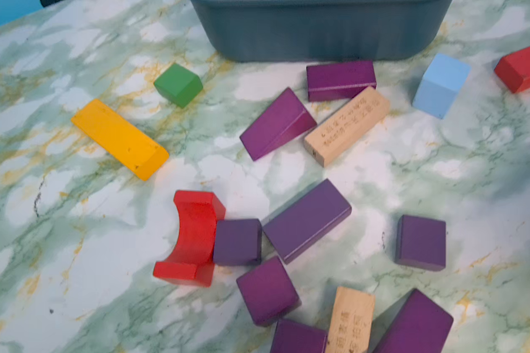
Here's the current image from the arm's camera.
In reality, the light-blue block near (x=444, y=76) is 0.03 meters wide.
